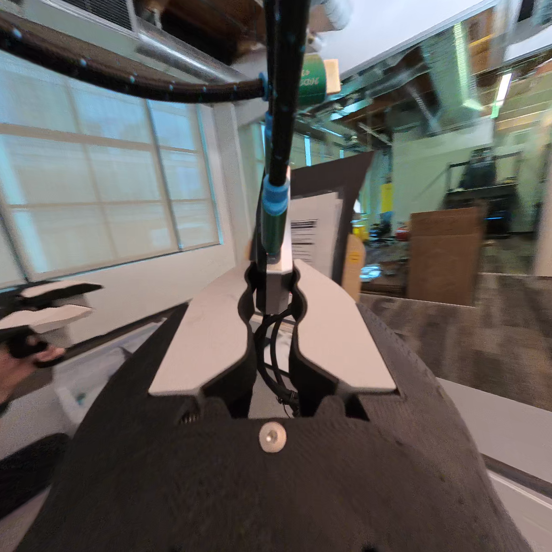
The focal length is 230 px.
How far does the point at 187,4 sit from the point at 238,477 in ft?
13.155

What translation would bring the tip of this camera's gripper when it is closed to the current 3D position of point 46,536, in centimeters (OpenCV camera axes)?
(-3.9, 5.3, -10.4)

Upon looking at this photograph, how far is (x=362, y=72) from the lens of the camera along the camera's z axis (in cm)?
293.9

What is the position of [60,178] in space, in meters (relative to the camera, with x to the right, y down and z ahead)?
(-2.152, -0.978, 2.313)

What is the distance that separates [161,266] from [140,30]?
2291 mm

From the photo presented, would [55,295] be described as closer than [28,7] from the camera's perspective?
Yes

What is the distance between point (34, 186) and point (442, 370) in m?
3.728

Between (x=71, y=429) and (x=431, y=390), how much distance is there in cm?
70.9

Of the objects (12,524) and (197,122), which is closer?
(12,524)

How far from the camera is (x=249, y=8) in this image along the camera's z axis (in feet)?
8.552

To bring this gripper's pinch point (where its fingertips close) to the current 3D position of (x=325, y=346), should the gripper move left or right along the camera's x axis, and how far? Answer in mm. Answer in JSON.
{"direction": "right", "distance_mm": 17}

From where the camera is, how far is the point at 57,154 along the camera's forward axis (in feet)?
7.503

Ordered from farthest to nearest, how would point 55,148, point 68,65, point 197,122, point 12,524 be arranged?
point 197,122 → point 55,148 → point 12,524 → point 68,65

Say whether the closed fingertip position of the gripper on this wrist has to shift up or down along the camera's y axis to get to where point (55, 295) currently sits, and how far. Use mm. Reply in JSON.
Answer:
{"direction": "down", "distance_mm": 33}

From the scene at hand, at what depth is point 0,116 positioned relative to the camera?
1998 millimetres

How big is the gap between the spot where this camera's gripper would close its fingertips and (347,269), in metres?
0.354

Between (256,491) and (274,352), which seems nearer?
(256,491)

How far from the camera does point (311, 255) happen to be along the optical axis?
0.521m

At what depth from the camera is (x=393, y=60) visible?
2749mm

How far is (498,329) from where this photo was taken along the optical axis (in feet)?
6.170

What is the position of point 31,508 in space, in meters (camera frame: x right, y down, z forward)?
(-0.378, 0.359, 0.358)

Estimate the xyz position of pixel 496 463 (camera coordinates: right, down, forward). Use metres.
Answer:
(0.330, 0.280, 0.346)

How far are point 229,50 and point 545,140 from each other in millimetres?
4949

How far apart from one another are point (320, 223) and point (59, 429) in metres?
0.718

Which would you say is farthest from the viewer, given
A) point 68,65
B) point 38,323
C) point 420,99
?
point 420,99

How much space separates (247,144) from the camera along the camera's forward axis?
3.601m

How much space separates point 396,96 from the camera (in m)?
4.699
